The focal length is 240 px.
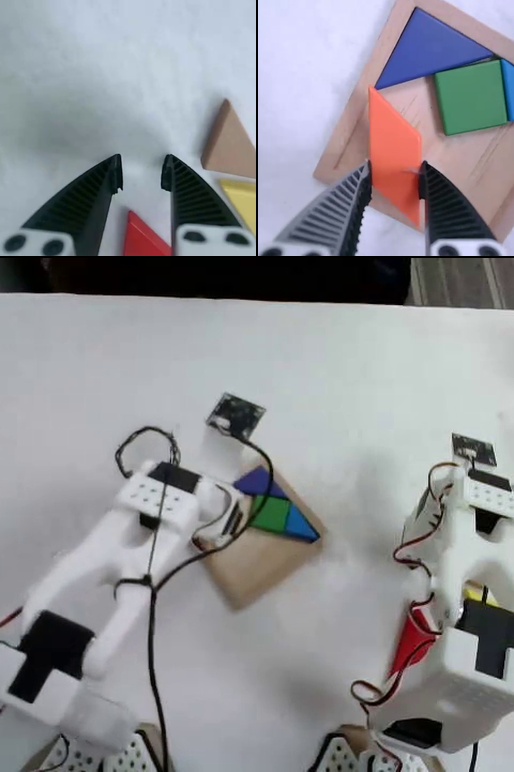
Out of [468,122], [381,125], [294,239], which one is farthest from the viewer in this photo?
[468,122]

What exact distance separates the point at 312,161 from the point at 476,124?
10.4cm

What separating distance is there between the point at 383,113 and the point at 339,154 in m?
0.048

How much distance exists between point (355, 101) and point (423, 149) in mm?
51

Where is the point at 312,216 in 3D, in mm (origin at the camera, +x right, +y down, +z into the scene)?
(-27, 32, 88)

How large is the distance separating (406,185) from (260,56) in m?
0.115

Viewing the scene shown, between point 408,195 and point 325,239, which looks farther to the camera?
point 408,195

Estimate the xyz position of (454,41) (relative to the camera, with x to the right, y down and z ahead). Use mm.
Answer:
(38, -48, 133)

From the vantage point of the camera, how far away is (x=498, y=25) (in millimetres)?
138

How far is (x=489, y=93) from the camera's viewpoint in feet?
0.446

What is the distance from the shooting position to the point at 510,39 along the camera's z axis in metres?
0.134

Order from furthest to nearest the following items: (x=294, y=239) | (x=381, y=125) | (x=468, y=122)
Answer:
1. (x=468, y=122)
2. (x=381, y=125)
3. (x=294, y=239)

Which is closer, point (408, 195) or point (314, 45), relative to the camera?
point (408, 195)

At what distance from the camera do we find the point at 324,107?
150 millimetres

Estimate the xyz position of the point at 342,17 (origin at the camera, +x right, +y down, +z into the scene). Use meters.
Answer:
(-0.025, -0.064, 0.142)

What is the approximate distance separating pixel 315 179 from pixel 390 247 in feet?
0.221

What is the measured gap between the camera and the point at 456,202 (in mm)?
94

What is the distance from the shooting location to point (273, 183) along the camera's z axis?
0.521 feet

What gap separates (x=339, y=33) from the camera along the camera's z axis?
143 mm

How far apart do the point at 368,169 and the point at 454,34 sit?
8.7 cm

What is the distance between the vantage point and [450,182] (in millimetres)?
105

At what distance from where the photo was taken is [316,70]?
14.7 cm
